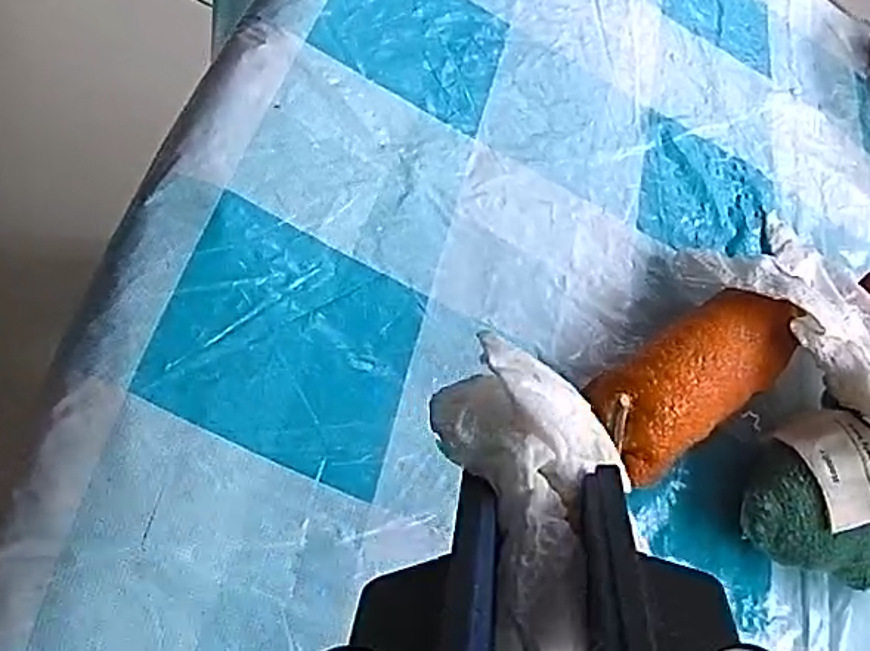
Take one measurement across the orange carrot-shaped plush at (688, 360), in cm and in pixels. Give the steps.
Physical span ≈ 2.9 cm
Edges: (665, 328), (730, 419)
Apparent span = sqrt((730 - 665)^2 + (419 - 328)^2) = 112 px
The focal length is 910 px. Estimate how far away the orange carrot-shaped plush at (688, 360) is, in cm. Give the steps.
Distance = focal length * physical span / apparent span = 910 * 2.9 / 112 = 23.6 cm
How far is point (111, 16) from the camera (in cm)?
74.5
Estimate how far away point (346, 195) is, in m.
0.219
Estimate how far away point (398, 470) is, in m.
0.189
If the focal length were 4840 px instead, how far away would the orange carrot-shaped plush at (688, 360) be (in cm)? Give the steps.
Distance = focal length * physical span / apparent span = 4840 * 2.9 / 112 = 125.3 cm
